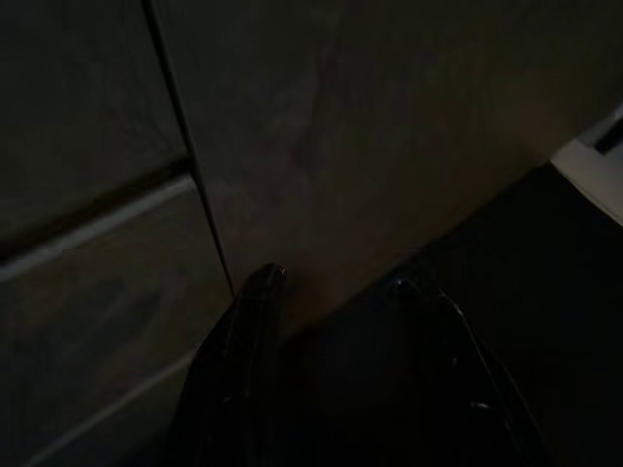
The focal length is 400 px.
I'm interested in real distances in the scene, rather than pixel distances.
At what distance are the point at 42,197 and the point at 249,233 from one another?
0.133 metres

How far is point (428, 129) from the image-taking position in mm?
320

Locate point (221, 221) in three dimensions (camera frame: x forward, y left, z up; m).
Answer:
(0.231, 0.055, 0.006)

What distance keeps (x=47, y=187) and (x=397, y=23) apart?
174 millimetres

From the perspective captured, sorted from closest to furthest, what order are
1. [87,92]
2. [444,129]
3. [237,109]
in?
[87,92], [237,109], [444,129]

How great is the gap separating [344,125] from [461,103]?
140 millimetres

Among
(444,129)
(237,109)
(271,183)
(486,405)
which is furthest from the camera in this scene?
(444,129)

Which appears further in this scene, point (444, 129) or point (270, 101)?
point (444, 129)

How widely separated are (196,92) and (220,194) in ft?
0.222

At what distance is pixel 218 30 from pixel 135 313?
18.3 centimetres

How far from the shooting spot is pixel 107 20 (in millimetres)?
115

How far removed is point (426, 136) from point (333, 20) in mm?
181

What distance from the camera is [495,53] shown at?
0.959 feet

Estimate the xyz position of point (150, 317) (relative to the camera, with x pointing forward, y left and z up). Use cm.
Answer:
(26.4, 11.1, -5.9)

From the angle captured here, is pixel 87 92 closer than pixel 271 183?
Yes

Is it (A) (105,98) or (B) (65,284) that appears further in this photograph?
(B) (65,284)

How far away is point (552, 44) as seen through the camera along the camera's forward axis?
13.73 inches

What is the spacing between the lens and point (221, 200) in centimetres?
21.6

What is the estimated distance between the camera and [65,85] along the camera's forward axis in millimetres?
121

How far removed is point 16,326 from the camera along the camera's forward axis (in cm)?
18.6

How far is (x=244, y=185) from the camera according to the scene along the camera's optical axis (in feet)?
0.716

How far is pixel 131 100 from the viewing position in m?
0.139

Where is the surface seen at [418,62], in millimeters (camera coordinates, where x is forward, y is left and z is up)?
(235, -61, 101)
